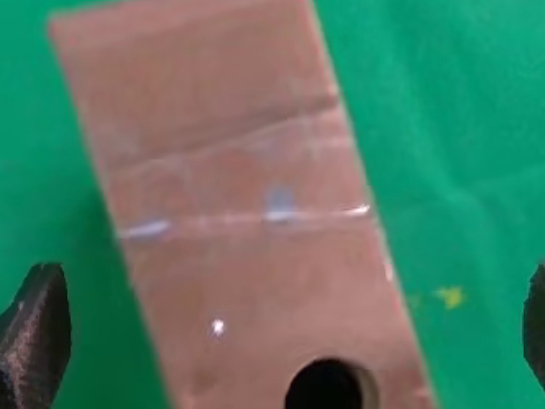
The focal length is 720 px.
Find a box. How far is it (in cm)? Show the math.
Pixel: (243, 173)
Endpoints: (150, 334), (390, 259)
Size in the image = sqrt((390 - 150)^2 + (334 - 259)^2) = 251 px
Physical size ≈ 5.1 cm
Distance = focal length * physical size / size in the image = 720 * 5.1 / 251 = 14.6 cm
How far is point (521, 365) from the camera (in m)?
0.411
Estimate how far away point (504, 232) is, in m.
0.405
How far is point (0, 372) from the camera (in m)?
0.118
